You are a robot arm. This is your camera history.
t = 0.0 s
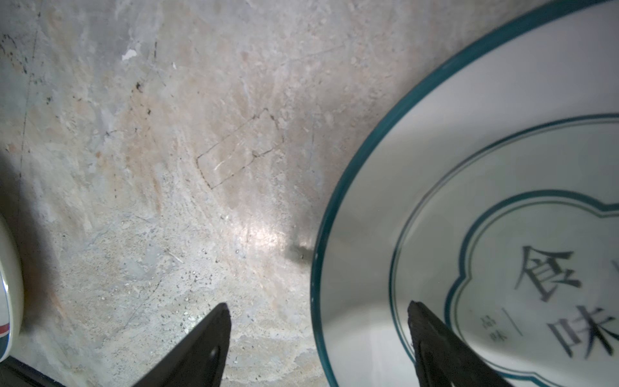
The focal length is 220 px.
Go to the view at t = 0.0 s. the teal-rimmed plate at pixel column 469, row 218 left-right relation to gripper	right
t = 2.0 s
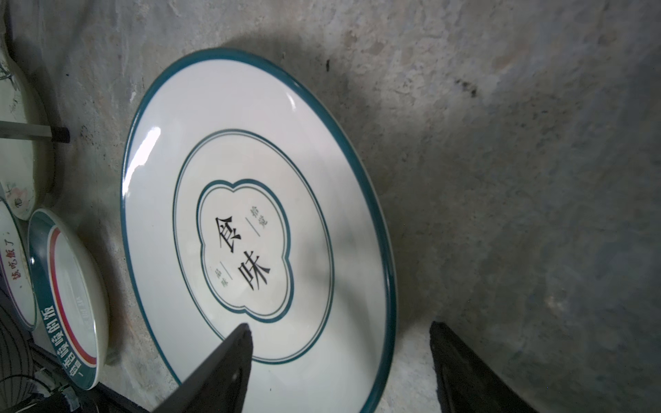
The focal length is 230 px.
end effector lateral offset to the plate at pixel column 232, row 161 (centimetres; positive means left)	5.8
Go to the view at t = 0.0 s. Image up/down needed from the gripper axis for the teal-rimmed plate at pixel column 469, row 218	up
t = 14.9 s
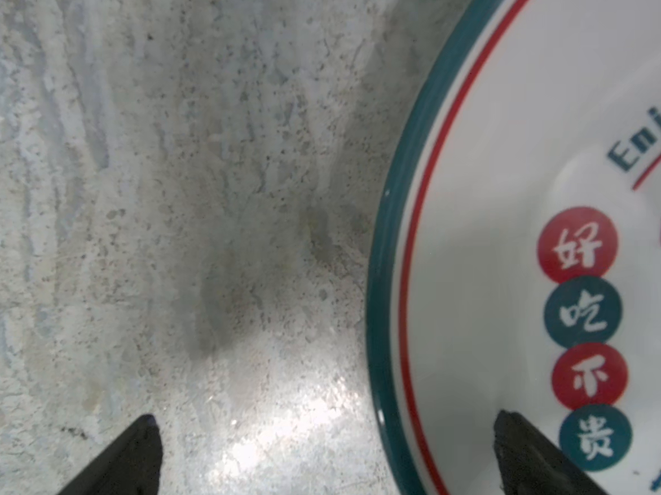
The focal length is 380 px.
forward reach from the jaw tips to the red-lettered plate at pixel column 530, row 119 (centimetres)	2.0
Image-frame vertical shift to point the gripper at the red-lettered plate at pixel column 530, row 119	up
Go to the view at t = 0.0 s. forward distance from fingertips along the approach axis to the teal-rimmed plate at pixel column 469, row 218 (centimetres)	1.7
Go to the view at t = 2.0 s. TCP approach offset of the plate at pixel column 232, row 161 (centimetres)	6.5
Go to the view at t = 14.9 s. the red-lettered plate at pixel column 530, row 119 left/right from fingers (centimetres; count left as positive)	-4.5
